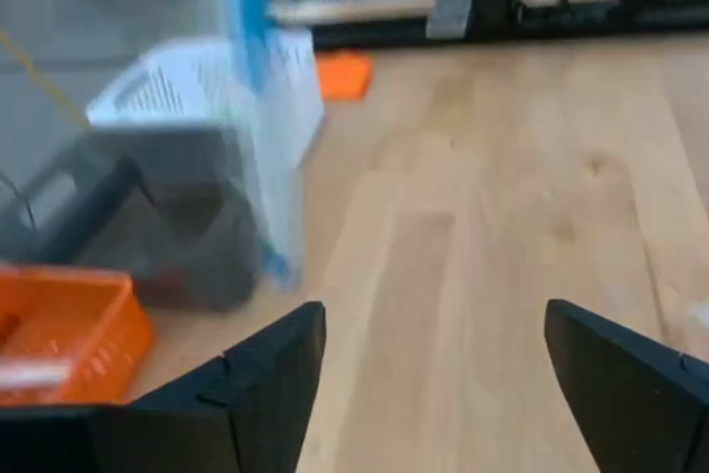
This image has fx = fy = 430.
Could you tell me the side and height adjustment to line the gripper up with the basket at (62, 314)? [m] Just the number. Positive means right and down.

[-0.274, +0.114]

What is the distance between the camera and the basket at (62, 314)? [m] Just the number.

0.334

